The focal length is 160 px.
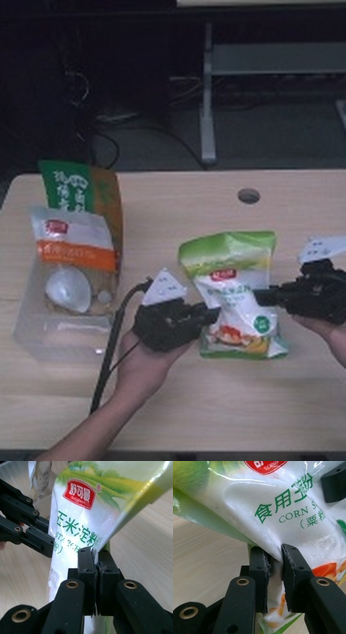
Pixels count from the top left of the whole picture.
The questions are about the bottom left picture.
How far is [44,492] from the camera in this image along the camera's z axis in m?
0.318

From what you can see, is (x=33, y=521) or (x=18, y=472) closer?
(x=33, y=521)

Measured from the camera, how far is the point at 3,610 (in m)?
0.232

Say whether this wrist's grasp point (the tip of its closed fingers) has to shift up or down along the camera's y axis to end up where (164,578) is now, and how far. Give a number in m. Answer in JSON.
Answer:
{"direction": "down", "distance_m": 0.035}

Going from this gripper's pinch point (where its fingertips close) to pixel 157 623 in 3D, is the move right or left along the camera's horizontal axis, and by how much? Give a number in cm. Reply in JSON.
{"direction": "right", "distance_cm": 2.0}

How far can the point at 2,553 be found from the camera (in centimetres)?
30.6

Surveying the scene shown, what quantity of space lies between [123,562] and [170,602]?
0.080 meters

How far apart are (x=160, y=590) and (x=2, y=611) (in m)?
0.230

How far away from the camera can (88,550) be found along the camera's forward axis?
0.318ft

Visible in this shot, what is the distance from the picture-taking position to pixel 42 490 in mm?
312

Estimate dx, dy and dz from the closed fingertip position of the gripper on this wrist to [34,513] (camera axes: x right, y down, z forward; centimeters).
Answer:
(-6.2, -4.6, 6.8)

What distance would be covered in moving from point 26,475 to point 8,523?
28.8 cm

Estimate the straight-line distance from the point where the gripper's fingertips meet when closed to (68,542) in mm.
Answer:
18

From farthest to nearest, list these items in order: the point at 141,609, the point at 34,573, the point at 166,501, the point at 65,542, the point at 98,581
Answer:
the point at 166,501 > the point at 34,573 > the point at 65,542 > the point at 98,581 > the point at 141,609

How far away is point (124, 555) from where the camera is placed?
0.830 feet

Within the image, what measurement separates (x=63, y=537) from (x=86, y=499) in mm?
34

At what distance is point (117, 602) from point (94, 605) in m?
0.012

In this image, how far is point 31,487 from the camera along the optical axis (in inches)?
12.06

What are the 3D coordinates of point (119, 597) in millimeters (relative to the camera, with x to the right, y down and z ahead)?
(13, 21, 66)

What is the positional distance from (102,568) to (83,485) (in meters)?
0.056

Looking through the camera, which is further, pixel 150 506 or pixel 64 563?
pixel 150 506

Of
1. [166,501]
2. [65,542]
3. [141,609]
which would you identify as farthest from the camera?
[166,501]

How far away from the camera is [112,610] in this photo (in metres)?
0.075

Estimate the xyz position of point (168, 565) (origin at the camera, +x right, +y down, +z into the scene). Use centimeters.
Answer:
(11.6, 2.5, 23.1)

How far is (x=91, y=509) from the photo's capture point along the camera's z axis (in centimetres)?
10.0

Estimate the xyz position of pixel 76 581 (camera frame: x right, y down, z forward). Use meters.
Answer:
(-0.004, 0.015, 0.069)

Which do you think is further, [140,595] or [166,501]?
[166,501]
